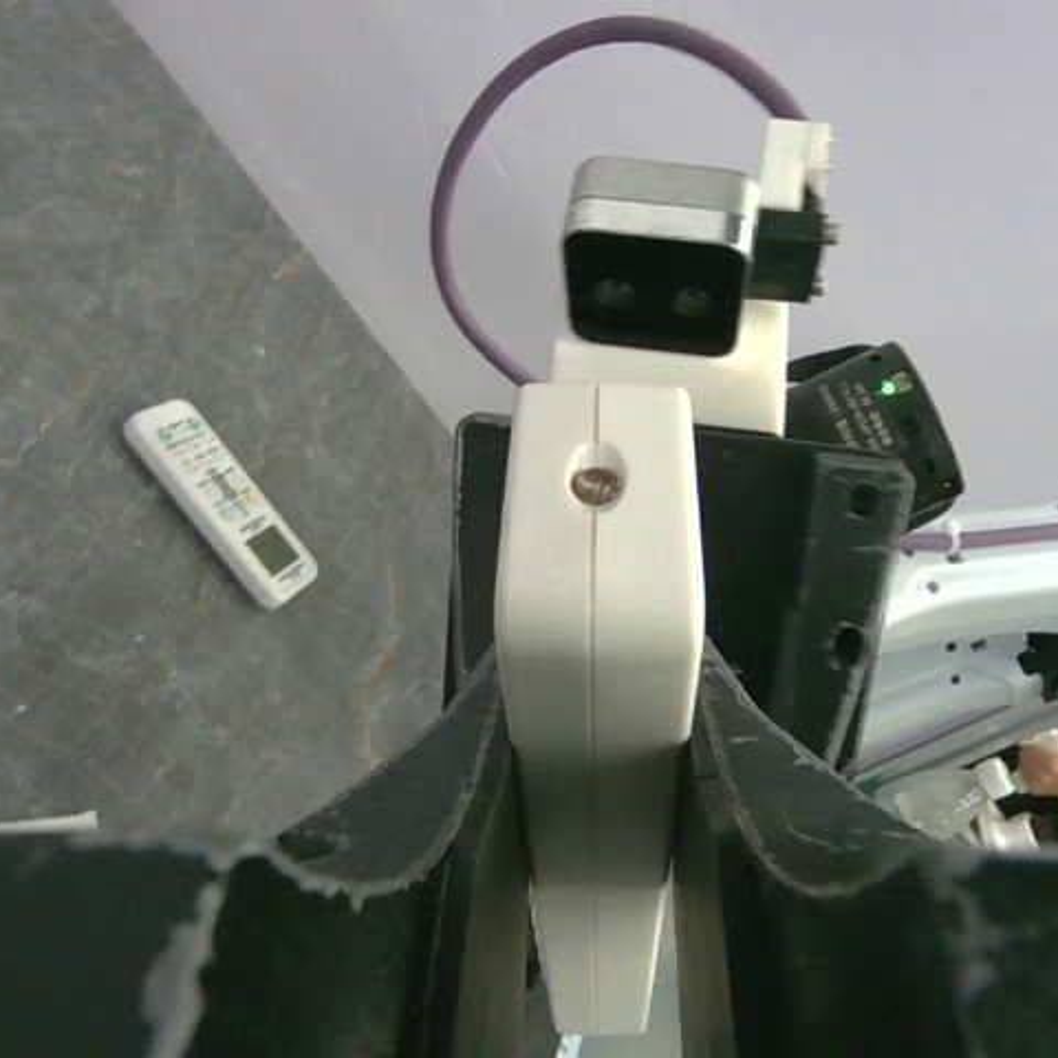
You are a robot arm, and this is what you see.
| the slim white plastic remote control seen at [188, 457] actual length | 0.131 m |
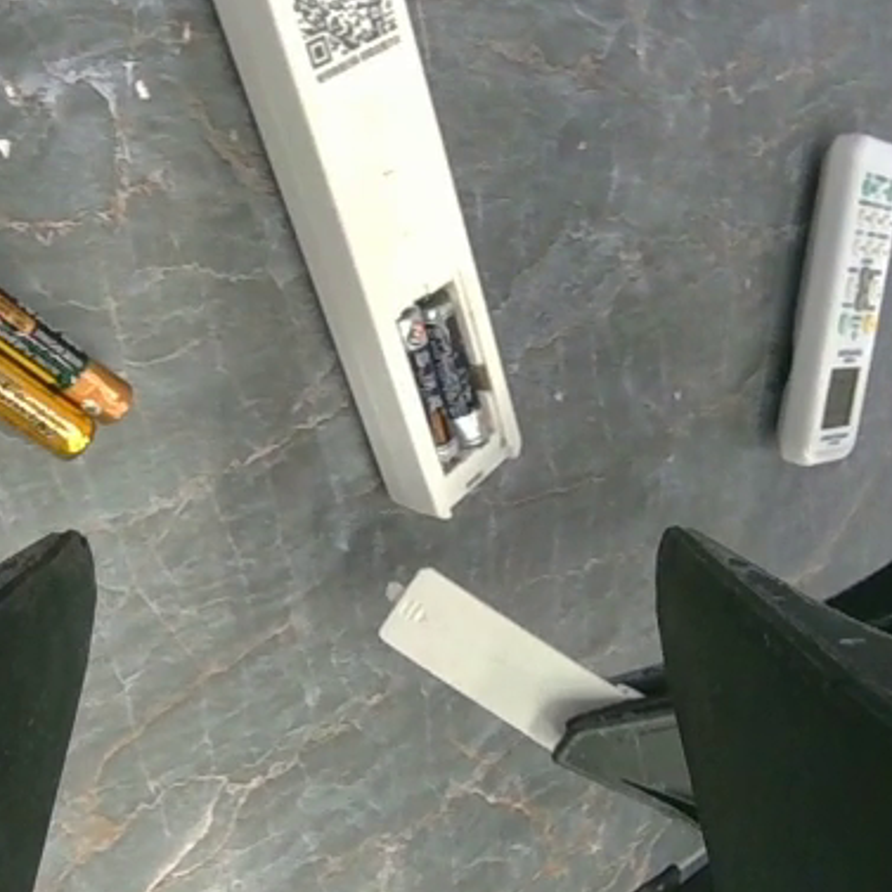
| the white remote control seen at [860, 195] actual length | 0.129 m |
